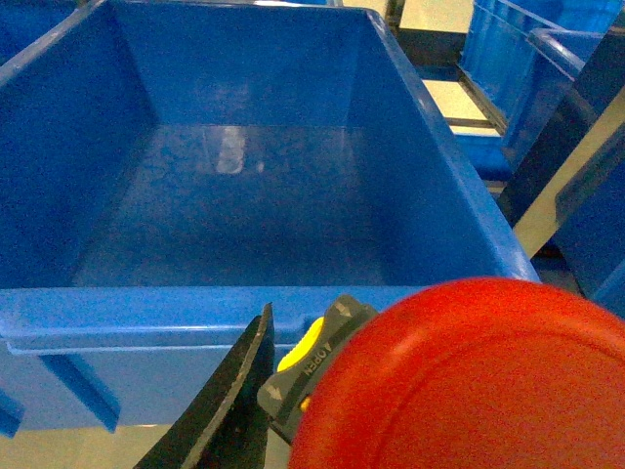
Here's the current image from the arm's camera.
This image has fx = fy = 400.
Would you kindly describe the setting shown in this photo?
An area with several blue bins
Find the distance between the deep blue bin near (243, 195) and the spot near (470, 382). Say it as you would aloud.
Forty-six centimetres
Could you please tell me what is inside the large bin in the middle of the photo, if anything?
Nothing; it looks empty.
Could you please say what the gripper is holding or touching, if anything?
It isn't clear whether anything is being held, though a smooth, rounded red shape is close to the camera at the lower right.
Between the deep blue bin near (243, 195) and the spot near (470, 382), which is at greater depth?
The deep blue bin
